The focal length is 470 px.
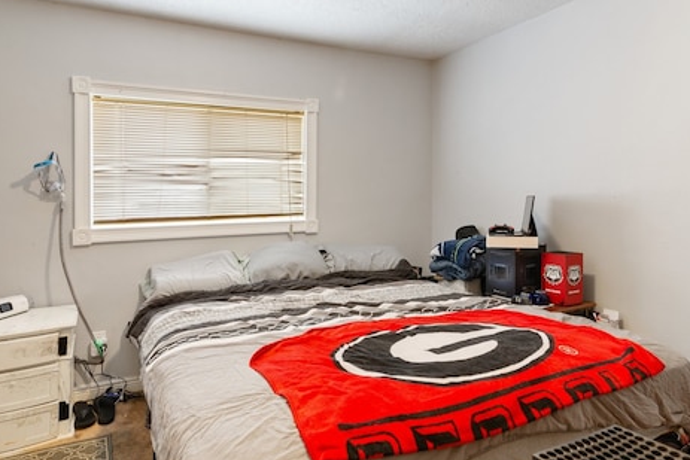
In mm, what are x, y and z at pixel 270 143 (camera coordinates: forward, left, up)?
(3552, 577, 665)

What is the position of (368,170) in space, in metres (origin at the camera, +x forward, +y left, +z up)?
(3.94, -0.19, 0.50)

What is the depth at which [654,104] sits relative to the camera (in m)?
2.62

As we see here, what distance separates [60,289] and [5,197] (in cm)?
64

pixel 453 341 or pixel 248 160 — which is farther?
pixel 248 160

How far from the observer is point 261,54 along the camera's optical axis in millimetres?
3431

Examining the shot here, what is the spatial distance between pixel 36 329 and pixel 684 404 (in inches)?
115

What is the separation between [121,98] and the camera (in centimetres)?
300

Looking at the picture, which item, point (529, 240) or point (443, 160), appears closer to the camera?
point (529, 240)

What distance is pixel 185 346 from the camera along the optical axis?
1.87 m

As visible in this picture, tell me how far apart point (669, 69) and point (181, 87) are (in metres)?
2.92

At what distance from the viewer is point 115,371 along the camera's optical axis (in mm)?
3002

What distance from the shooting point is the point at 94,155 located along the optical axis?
9.69 ft

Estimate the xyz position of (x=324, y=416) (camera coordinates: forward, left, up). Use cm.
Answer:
(125, 6, -50)

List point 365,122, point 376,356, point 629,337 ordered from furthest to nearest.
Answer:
1. point 365,122
2. point 629,337
3. point 376,356

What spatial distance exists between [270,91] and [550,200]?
214 cm

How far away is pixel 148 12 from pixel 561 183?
2921 millimetres

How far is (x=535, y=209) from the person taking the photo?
3341mm

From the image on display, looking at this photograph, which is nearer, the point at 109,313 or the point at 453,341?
the point at 453,341

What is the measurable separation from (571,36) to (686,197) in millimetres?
1228

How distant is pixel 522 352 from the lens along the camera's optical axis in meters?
1.77

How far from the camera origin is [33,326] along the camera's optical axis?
7.80 feet

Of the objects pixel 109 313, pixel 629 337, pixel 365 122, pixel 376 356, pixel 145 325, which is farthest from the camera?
pixel 365 122
